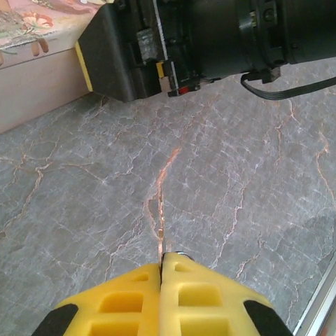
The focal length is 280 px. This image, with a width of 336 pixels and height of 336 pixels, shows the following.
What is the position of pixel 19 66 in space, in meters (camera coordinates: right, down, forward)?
(-0.097, -0.067, 0.176)

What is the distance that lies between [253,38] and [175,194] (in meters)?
0.150

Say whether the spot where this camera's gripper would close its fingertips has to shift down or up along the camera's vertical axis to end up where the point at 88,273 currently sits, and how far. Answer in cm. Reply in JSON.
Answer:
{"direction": "down", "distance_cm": 4.3}

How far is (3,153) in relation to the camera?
21.5 centimetres

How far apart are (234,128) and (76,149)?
0.188 meters

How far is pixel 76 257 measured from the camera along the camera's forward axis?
201 millimetres

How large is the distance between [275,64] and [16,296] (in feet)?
0.710

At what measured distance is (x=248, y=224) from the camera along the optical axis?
0.900 ft

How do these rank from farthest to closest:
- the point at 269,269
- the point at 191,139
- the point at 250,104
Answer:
1. the point at 250,104
2. the point at 191,139
3. the point at 269,269

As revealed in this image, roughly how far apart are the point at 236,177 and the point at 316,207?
0.108m

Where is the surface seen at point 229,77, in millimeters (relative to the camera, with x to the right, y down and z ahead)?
(83, -123, 375)

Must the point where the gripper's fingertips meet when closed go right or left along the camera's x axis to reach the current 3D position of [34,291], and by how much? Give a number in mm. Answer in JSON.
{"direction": "left", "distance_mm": 88}

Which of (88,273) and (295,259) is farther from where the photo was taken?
(295,259)

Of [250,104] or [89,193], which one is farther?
[250,104]

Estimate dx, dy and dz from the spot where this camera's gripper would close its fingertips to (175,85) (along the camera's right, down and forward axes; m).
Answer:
(0.007, -0.085, 0.072)

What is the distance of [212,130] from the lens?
1.037ft

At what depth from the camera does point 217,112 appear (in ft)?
1.094

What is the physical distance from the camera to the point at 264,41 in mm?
148

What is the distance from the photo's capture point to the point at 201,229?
0.252m

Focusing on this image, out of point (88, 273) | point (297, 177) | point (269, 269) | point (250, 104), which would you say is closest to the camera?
point (88, 273)

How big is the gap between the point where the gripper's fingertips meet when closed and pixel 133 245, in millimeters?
133

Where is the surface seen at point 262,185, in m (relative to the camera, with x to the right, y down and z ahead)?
(0.104, 0.020, 0.306)

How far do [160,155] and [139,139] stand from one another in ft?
0.084

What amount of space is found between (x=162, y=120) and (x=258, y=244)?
0.520 ft

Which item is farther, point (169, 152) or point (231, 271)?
point (169, 152)

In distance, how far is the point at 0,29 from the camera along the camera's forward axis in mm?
164

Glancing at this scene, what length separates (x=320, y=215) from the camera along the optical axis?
0.320 meters
